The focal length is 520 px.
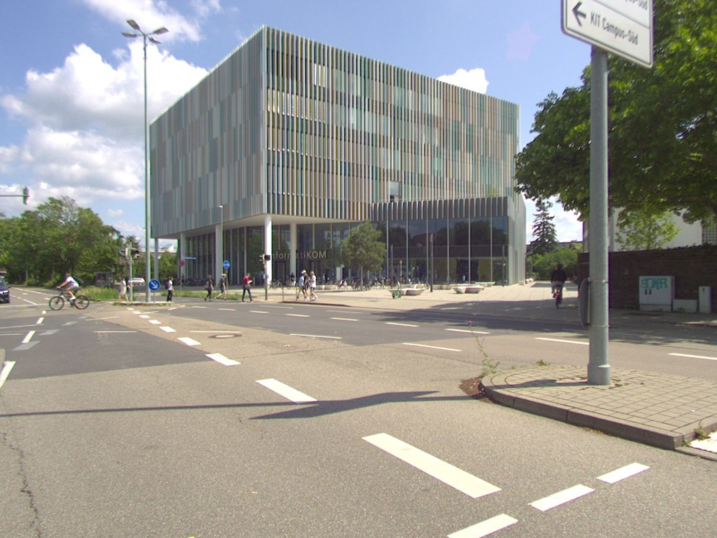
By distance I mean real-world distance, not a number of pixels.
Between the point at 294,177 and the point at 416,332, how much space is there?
47.7 m

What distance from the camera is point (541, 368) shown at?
7216 millimetres

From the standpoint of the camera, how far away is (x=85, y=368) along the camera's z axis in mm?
8743

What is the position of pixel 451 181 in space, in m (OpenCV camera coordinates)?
(13.18, -12.05, 74.52)

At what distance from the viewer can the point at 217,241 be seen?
6909 centimetres

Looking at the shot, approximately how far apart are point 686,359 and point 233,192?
59.2 meters

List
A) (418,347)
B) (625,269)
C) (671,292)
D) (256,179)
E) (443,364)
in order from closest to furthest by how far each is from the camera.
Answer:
(443,364), (418,347), (671,292), (625,269), (256,179)

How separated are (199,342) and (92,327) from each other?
6.98 metres

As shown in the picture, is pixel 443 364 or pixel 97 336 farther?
pixel 97 336

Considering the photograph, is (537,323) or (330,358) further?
(537,323)

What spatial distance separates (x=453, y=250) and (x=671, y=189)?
137 ft

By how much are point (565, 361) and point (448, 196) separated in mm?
67353

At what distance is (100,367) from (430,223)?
2213 inches

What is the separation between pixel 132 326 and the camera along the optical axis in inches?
664

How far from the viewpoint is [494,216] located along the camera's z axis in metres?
60.6

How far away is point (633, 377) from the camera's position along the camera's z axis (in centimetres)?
635

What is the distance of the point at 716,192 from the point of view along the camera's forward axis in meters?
19.2

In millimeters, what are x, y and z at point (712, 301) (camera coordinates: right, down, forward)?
(12936, 1153, 19174)

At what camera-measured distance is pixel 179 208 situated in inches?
3116

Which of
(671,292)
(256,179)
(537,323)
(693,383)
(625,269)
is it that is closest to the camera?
(693,383)

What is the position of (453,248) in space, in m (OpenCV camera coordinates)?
(11.23, -2.30, 62.09)

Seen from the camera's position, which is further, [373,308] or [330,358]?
[373,308]

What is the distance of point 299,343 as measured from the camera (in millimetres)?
11255
